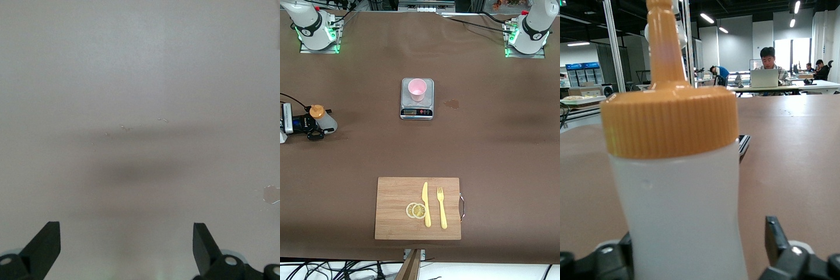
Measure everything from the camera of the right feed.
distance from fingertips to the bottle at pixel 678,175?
around 9.5 cm
